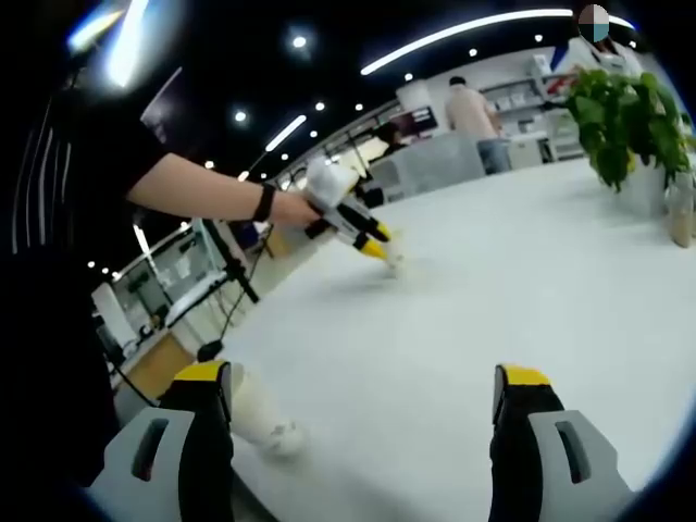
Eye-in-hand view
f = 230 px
Are the camera and the spot at pixel (492, 157) less than 1000 mm apart?
No.
Need to know the nearer one: the spot at pixel (452, 433) or the spot at pixel (195, 207). Use a full sentence.
In the comparison between the spot at pixel (452, 433) and the spot at pixel (195, 207), the closer to the camera is the spot at pixel (452, 433).
Check if the spot at pixel (509, 335) is closer to camera than the spot at pixel (293, 273).
Yes.
Estimate how far from the lens the spot at pixel (554, 300) is. Use a full sentence.
The spot at pixel (554, 300) lies at roughly 208 mm from the camera.
What's the as-the-crow-flies distance from the spot at pixel (492, 157) to the spot at pixel (554, 300)? Use a full sentence.
The 3D distance between the spot at pixel (492, 157) and the spot at pixel (554, 300) comes to 2268 mm.
what is distance of the spot at pixel (452, 223) to the camera
Tell me briefly.
The depth of the spot at pixel (452, 223) is 578 mm.
Quick check: how far is the spot at pixel (509, 335) from the spot at pixel (452, 223)? Use a full sentence.
The straight-line distance between the spot at pixel (509, 335) and the spot at pixel (452, 223) is 421 mm.
Distance, the spot at pixel (195, 207) to the spot at pixel (452, 433)? Use a full sentence.
The distance separating the spot at pixel (195, 207) and the spot at pixel (452, 433) is roughly 420 mm.
